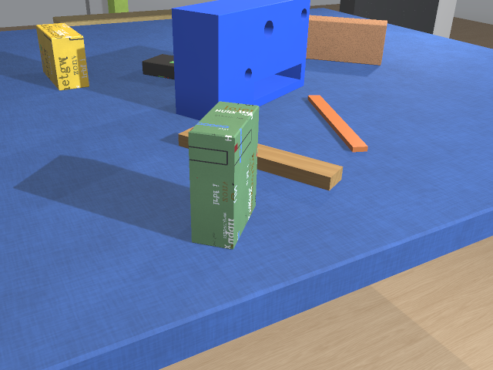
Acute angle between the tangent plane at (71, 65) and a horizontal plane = 90°
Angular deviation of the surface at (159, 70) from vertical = 0°
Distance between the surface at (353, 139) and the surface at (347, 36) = 32 centimeters
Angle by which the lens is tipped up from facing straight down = 62°
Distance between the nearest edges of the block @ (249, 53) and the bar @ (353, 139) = 3 centimeters
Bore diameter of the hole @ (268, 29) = 2 centimeters
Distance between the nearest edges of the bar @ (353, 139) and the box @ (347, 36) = 19 centimeters
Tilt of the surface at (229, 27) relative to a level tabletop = 90°
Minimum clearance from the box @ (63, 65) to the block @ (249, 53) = 15 centimeters
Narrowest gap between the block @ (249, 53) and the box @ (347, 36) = 12 centimeters
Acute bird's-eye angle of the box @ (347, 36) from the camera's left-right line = 16°
